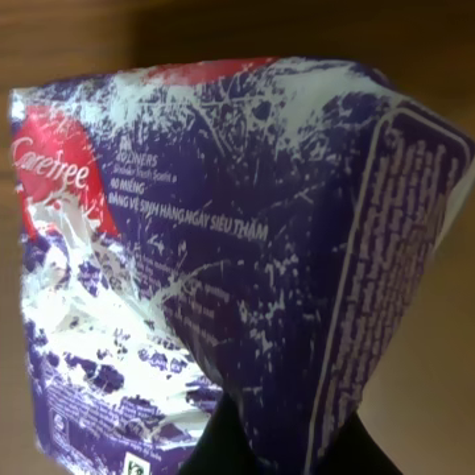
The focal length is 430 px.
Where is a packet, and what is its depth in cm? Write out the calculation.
Position in the image: (244, 186)
Edge pixels: (248, 60), (251, 446)
Size in the image = sqrt((251 - 248)^2 + (446 - 60)^2) = 386 px
Actual size: about 6.2 cm
Depth = focal length * actual size / size in the image = 430 * 6.2 / 386 = 6.9 cm
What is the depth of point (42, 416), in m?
0.137
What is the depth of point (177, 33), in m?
0.173
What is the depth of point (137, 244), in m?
0.091
